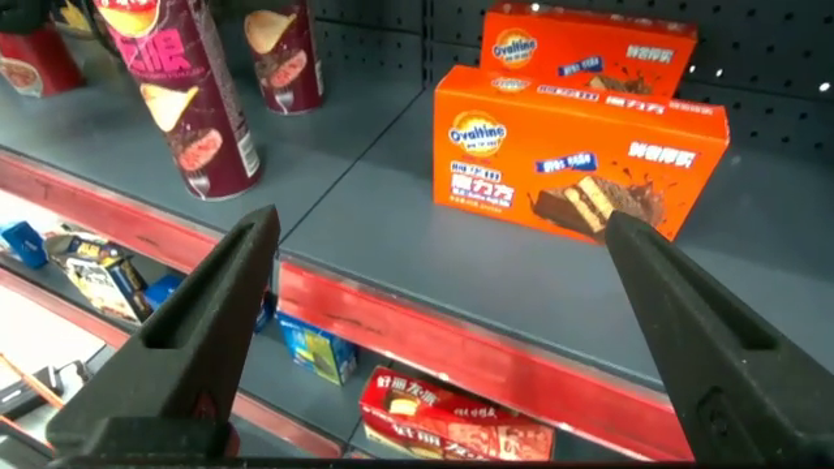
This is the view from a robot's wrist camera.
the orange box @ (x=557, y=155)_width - 0.106 metres
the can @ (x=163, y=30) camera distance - 0.270 metres
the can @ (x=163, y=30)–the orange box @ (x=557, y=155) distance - 0.267 metres
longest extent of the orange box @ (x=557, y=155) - 0.177 metres
